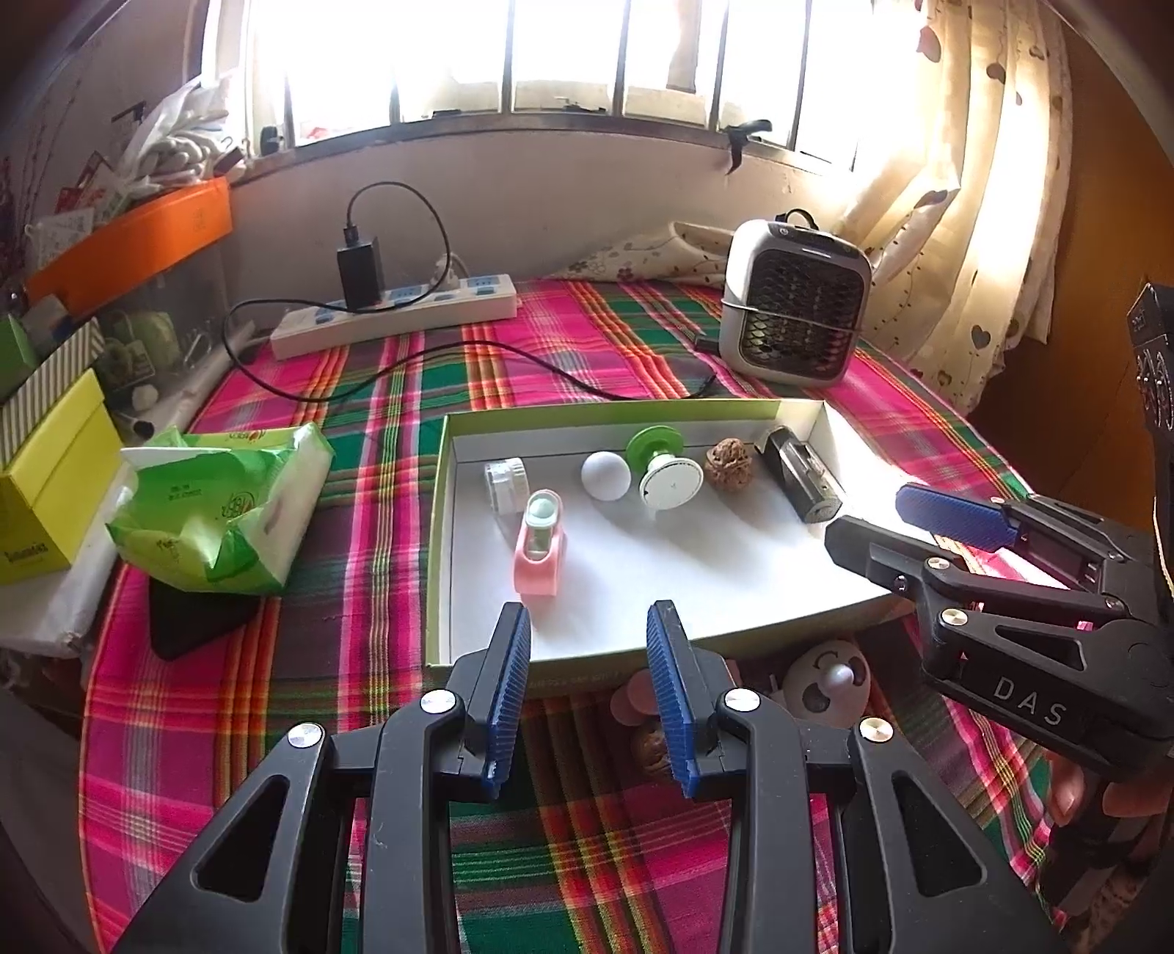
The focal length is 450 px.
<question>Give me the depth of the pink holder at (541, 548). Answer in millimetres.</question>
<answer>Around 194 millimetres.</answer>
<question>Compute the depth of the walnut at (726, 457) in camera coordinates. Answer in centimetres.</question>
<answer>Estimated at 23.2 centimetres.</answer>
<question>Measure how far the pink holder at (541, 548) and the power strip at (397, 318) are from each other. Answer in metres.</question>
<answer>Approximately 0.310 metres.</answer>
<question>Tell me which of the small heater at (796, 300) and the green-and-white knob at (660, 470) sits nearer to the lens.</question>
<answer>Looks like the green-and-white knob.</answer>
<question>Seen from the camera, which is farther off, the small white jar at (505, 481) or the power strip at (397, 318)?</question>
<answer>The power strip is farther.</answer>
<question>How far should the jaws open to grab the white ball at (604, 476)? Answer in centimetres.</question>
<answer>I'd say 2.6 centimetres.</answer>
